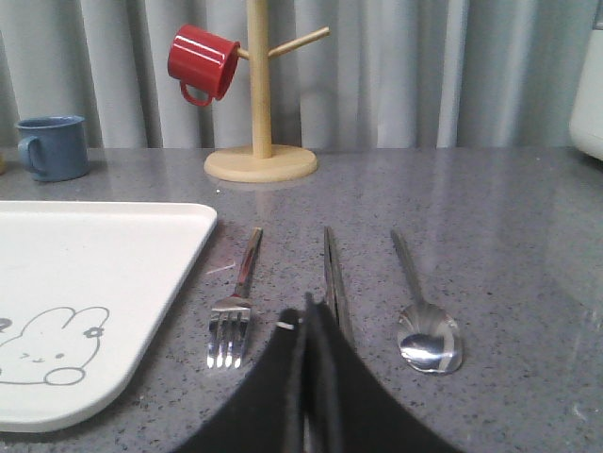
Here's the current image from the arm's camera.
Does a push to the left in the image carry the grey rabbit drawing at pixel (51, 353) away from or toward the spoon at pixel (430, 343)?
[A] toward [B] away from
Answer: B
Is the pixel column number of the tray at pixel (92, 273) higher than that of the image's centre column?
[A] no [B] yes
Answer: A
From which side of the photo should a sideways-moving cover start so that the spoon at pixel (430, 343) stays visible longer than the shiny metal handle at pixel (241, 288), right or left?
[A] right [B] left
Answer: B
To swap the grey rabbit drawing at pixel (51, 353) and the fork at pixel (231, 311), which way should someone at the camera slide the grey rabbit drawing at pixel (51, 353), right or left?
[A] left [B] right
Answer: B
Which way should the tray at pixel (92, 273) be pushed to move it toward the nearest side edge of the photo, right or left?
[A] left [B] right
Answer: A
